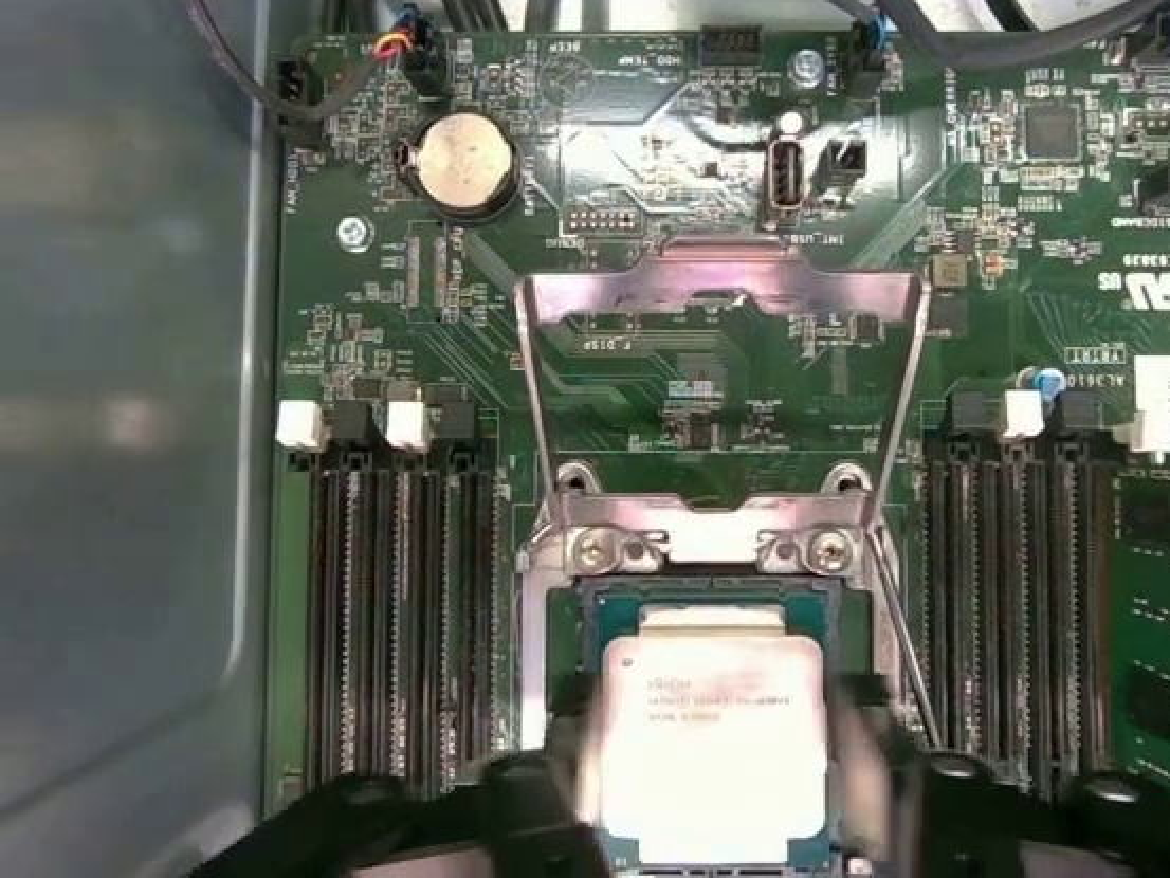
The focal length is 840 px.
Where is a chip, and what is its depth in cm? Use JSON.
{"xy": [1054, 121], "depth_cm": 17.5}
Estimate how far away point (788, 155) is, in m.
0.162
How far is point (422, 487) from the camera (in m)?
0.167
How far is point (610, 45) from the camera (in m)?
0.177
